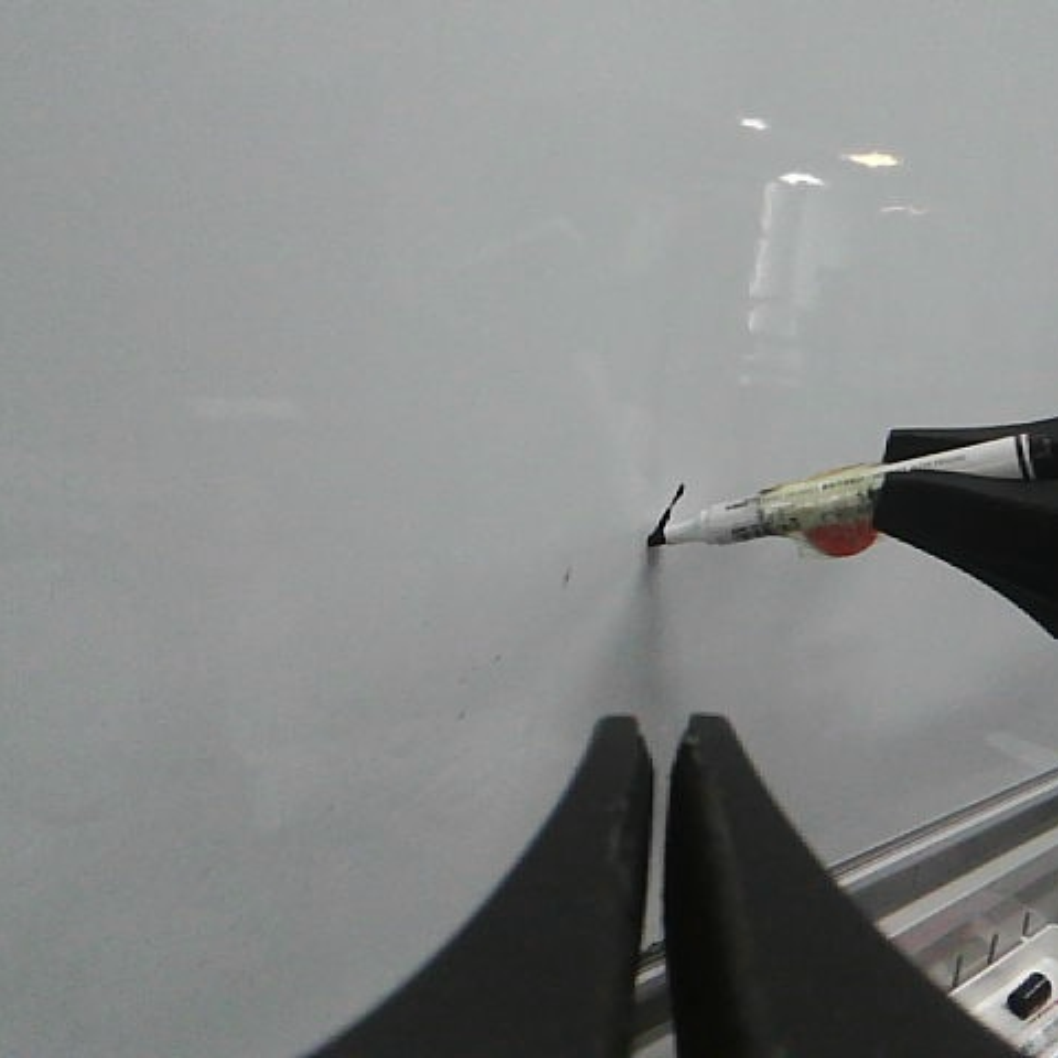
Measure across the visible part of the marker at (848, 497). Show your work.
True size ≈ 2.9 cm
Edges: (840, 468), (862, 546)
Size in the image = √((862 − 840)² + (546 − 468)²) = 81 px
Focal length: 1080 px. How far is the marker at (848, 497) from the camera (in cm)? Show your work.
Distance = focal length × true size / size in the image = 1080 × 2.9 / 81 = 38.7 cm
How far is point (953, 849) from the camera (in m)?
0.61
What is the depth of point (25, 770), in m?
0.26
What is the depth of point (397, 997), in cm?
6.6
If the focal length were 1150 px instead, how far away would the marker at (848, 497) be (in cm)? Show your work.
Distance = focal length × true size / size in the image = 1150 × 2.9 / 81 = 41.2 cm
